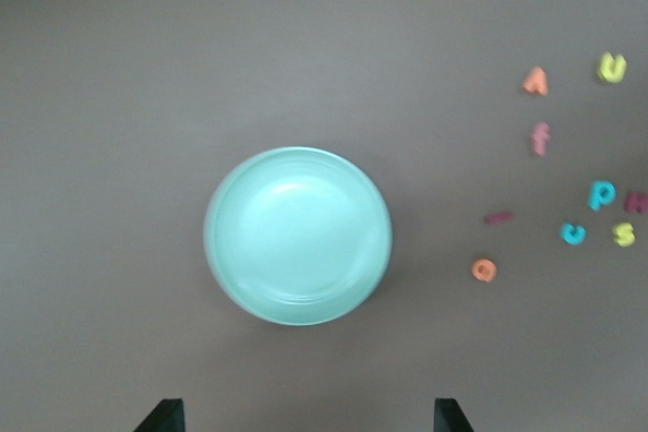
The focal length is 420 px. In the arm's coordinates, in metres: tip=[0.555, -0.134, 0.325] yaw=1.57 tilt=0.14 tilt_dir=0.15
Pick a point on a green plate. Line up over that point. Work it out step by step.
Green plate: at (298, 231)
Going straight down, the gripper lands at: (321, 238)
Gap right in the picture ≈ -0.026 m
Gap up in the picture ≈ 0.009 m
Picture right, in the arm's axes = (cos(yaw), sin(yaw)) = (cos(1.57), sin(1.57)) = (0.001, 1.000)
Picture up, in the arm's axes = (-sin(yaw), cos(yaw)) = (-1.000, 0.001)
Move = gap right × picture right + gap up × picture up = -0.026 × (0.001, 1.000) + 0.009 × (-1.000, 0.001) = (-0.009, -0.026) m
Target = tip + move = (0.555, -0.134) + (-0.009, -0.026) = (0.546, -0.160) m
Distance to move = √((-0.009)² + (-0.026)²) = 0.028 m
Lined up before moving (within 0.02 m)? 0.028 ≥ 0.02, so no
